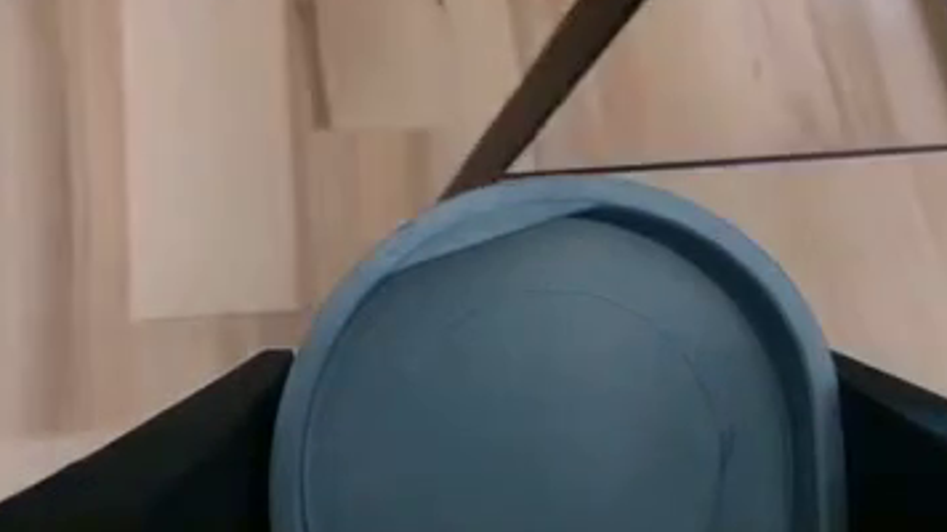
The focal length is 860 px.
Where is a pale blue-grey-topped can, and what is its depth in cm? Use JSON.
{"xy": [562, 437], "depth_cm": 9.3}
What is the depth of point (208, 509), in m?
0.077
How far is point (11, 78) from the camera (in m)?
0.222
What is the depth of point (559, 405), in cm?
9.4
